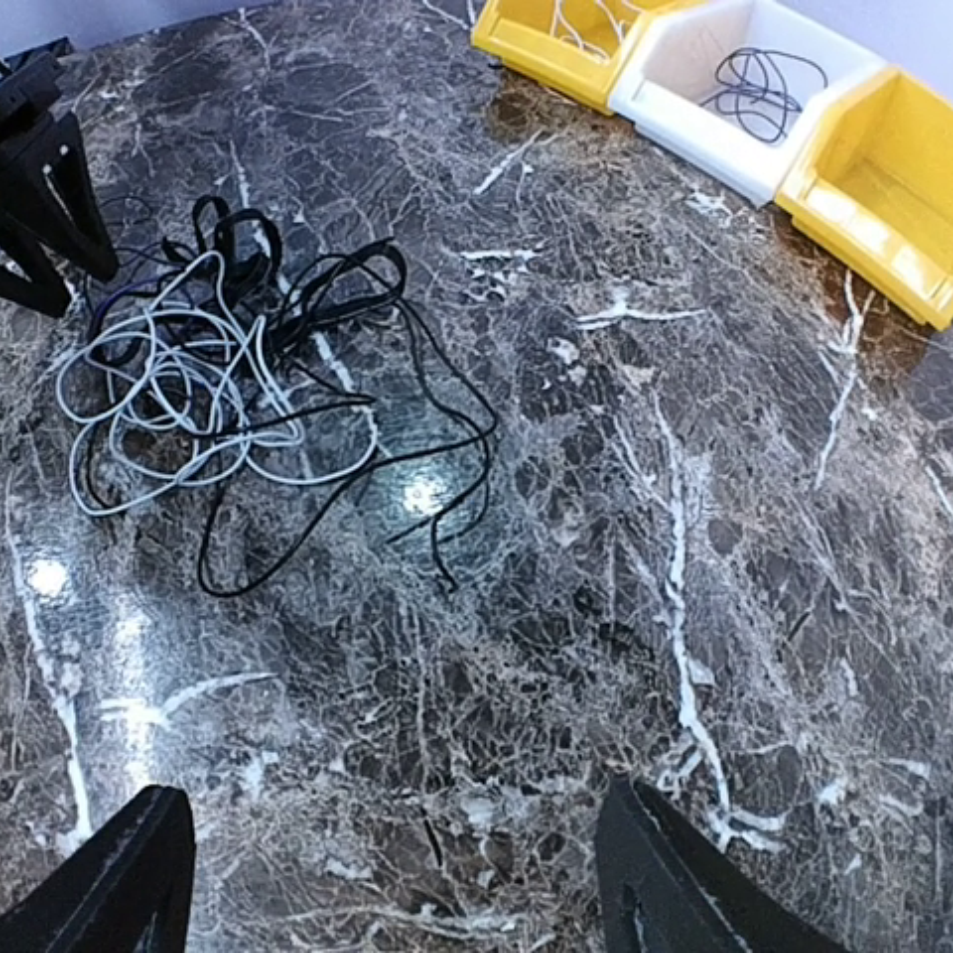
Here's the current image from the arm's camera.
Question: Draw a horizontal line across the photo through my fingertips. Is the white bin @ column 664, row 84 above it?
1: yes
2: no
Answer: 1

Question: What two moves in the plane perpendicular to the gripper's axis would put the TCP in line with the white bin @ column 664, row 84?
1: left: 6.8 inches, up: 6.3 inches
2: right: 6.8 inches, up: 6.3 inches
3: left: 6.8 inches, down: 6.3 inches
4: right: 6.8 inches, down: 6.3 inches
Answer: 2

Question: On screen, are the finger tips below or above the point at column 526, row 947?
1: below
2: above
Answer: 2

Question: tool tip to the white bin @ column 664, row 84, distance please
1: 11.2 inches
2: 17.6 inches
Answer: 2

